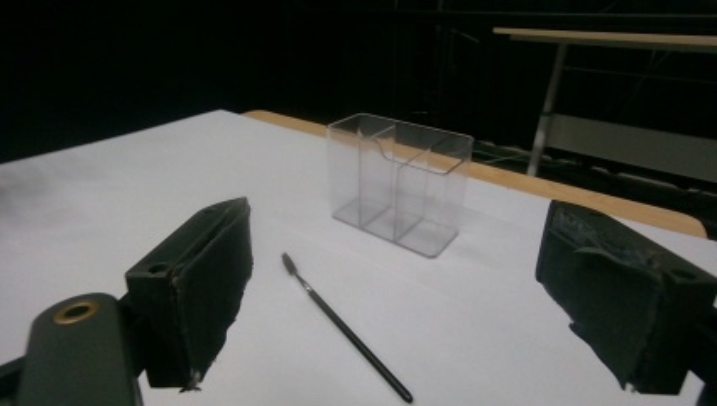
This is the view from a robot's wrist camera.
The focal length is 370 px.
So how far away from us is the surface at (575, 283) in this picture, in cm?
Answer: Approximately 7.4 cm.
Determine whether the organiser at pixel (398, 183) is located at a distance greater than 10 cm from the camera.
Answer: Yes.
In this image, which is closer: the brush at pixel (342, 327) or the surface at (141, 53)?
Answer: Closer: the brush at pixel (342, 327)
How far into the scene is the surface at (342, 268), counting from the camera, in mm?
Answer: It's roughly 328 mm from the lens.
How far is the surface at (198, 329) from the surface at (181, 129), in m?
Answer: That's roughly 0.677 m.
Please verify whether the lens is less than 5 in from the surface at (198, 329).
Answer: Yes.
